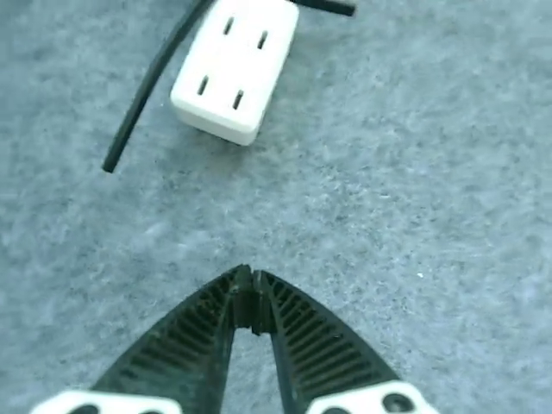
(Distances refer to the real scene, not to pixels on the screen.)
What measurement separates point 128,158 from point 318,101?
0.08m

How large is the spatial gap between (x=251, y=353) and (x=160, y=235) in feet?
0.19

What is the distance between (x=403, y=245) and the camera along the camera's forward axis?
14.9 cm

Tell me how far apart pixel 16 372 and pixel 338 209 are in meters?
0.14

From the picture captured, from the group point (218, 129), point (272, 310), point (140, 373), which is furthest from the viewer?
point (218, 129)

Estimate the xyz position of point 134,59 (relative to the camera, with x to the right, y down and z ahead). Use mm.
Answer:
(-58, -57, 150)

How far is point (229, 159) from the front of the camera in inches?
5.88

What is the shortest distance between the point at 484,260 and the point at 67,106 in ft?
0.56

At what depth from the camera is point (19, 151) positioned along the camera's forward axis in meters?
0.15

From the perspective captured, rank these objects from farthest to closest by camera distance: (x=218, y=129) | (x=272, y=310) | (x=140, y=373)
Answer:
(x=218, y=129), (x=272, y=310), (x=140, y=373)

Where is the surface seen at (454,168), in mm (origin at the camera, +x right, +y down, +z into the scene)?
(64, -15, 150)

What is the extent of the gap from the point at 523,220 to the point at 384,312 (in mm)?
64

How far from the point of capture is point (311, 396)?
0.265 feet

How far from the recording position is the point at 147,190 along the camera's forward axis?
0.15 m

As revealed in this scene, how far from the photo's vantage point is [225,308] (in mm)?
104

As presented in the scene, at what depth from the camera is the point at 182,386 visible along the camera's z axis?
8.0cm

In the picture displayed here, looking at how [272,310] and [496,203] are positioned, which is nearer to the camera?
[272,310]

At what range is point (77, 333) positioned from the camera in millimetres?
148

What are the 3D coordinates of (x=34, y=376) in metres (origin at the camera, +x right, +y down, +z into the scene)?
(-0.095, 0.064, 0.147)

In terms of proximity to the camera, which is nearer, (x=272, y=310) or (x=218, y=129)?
(x=272, y=310)

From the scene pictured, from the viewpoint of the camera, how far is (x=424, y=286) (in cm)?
14.8

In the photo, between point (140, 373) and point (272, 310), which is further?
point (272, 310)

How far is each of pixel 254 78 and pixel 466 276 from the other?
0.11 m
